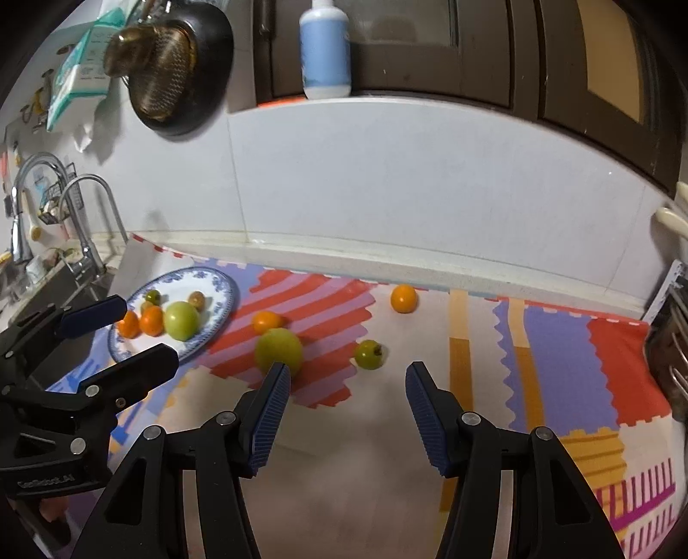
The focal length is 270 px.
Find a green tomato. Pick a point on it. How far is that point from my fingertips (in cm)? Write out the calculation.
Where the fingertips would meet: at (349, 368), depth ~ 12.9 cm
Green tomato: at (369, 352), depth ~ 25.3 cm
Forward = object depth - fingertip depth = 25.3 - 12.9 = 12.4 cm
Right of the fingertips ~ 2.0 cm
Down from the fingertips ~ 1.8 cm
Total distance = sqrt(forward**2 + right**2 + down**2) = sqrt(12.4**2 + 2.0**2 + 1.8**2) = 12.7 cm
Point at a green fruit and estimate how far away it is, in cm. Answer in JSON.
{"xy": [278, 344], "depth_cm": 23.6}
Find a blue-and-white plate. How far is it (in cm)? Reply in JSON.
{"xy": [175, 286], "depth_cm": 37.4}
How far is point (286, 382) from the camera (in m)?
0.109
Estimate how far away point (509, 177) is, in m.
0.239
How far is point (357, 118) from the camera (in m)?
0.247
